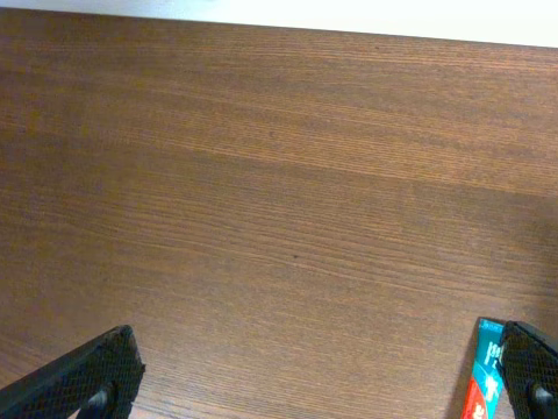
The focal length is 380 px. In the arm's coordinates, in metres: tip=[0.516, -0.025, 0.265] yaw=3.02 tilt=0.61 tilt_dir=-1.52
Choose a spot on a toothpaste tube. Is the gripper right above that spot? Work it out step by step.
Toothpaste tube: pixel (487, 384)
Where the gripper would land: (356, 287)
Gap right in the image ≈ 0.113 m
Gap up in the image ≈ -0.081 m
Image right, in the arm's axes = (cos(yaw), sin(yaw)) = (cos(3.02), sin(3.02)) = (-0.993, 0.121)
Image up, in the arm's axes = (-sin(yaw), cos(yaw)) = (-0.121, -0.993)
Move = gap right * image right + gap up * image up = 0.113 * (-0.993, 0.121) + (-0.081) * (-0.121, -0.993) = (-0.102, 0.094) m
Goal = tip + move = (0.516, -0.025) + (-0.102, 0.094) = (0.414, 0.069) m
Length of the move = sqrt((-0.102)^2 + 0.094^2) = 0.139 m
Lined up (within 0.02 m)? 0.139 >= 0.02, so no
